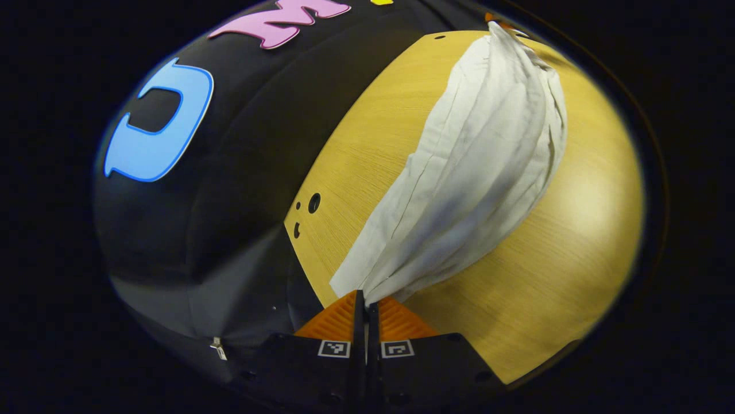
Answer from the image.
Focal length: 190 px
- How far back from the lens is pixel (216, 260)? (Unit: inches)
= 15.2
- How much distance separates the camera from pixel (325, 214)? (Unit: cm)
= 39.8
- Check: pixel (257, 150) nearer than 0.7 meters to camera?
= yes
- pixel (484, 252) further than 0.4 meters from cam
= no
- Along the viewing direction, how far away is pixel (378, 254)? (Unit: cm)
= 25.3
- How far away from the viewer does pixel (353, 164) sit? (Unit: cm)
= 39.1
